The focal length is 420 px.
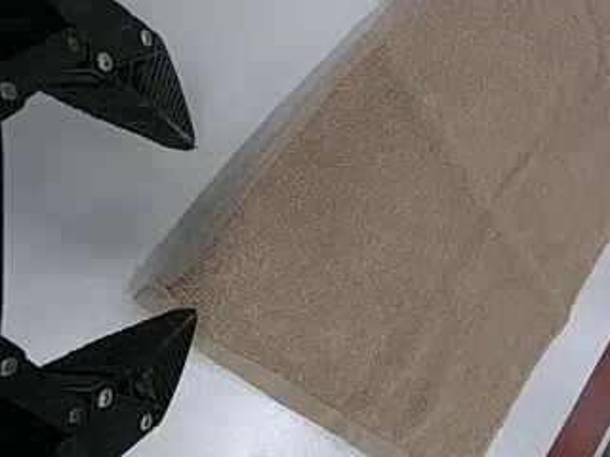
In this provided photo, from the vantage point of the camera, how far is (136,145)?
211mm

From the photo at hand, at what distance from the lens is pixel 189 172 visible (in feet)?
0.732

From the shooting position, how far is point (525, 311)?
354 millimetres

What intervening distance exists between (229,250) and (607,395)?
282.2 cm

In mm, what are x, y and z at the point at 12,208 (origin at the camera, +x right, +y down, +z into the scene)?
(-127, -9, 195)

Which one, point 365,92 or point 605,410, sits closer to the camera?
point 365,92

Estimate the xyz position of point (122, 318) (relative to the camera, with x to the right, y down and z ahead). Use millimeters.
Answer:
(-92, 46, 222)

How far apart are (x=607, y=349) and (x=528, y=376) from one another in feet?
7.612

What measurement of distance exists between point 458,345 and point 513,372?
8.6cm

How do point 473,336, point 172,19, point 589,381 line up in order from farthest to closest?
point 589,381
point 473,336
point 172,19

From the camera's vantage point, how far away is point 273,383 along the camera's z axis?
0.259 metres

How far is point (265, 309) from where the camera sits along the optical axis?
9.74 inches

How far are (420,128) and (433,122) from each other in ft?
0.041

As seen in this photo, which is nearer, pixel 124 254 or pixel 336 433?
pixel 124 254

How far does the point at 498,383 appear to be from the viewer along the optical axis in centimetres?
35.6

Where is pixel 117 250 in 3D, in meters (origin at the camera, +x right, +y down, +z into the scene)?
(-0.092, 0.011, 0.215)

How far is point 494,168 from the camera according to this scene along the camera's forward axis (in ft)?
1.016

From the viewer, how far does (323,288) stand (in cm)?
26.1

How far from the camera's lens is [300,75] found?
236 millimetres

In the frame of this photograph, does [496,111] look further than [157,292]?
Yes

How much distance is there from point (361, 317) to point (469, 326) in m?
0.112

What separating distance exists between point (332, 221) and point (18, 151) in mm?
158

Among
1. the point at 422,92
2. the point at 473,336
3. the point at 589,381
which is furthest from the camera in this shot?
the point at 589,381
